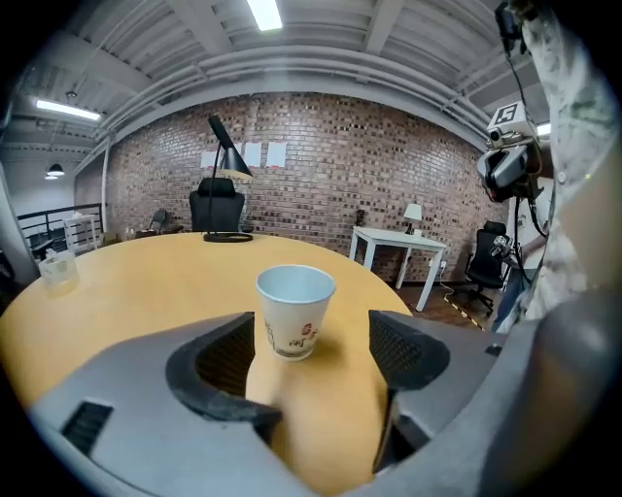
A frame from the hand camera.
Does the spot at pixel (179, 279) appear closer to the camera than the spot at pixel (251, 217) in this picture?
Yep.

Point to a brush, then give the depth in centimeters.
I don't see the brush anywhere in the frame.

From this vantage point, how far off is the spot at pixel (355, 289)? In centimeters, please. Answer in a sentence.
Relative to the camera, the spot at pixel (355, 289) sits at a depth of 29.2 cm.

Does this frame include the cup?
Yep.

